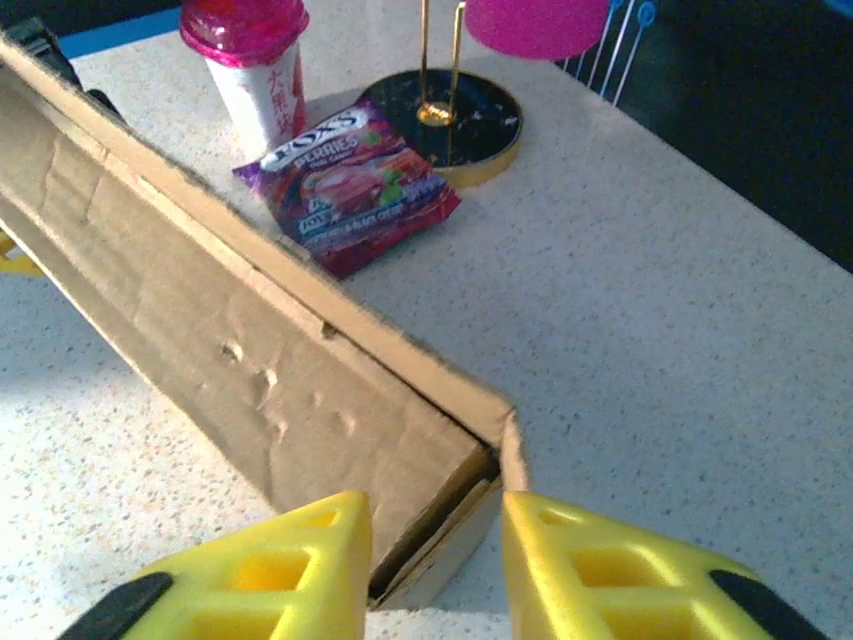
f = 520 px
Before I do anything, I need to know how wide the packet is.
4.6 inches
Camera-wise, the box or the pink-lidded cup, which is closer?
The box
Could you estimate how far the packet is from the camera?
14.8 inches
